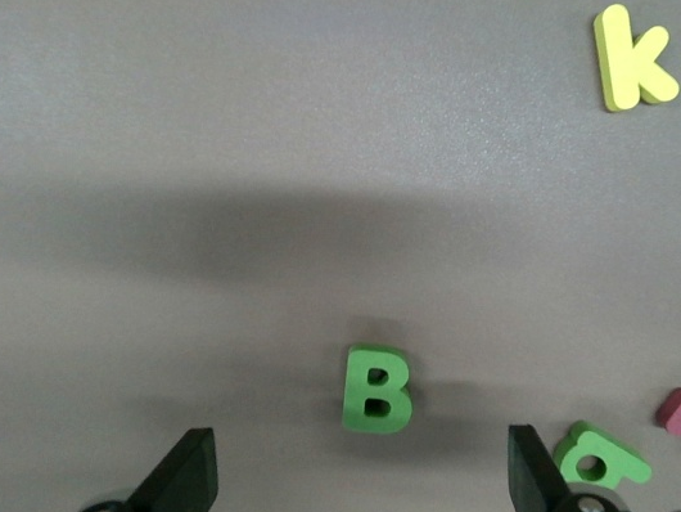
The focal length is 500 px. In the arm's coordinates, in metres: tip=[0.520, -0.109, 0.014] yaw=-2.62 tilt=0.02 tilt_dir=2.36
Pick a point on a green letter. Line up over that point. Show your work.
Green letter: at (377, 399)
Spot straight below the gripper: (364, 415)
Offset right in the image ≈ 0.004 m
Offset up in the image ≈ 0.003 m
Image right, in the arm's axes = (cos(yaw), sin(yaw)) = (cos(-2.62), sin(-2.62)) = (-0.867, -0.498)
Image up, in the arm's axes = (-sin(yaw), cos(yaw)) = (0.498, -0.867)
Move = offset right * image right + offset up * image up = 0.004 * (-0.867, -0.498) + 0.003 * (0.498, -0.867) = (-0.002, -0.005) m
New position = tip + move = (0.520, -0.109) + (-0.002, -0.005) = (0.518, -0.114) m
Length of the move = sqrt((-0.002)^2 + (-0.005)^2) = 0.005 m
Lined up to begin with (within 0.02 m)? 0.005 < 0.02, so yes
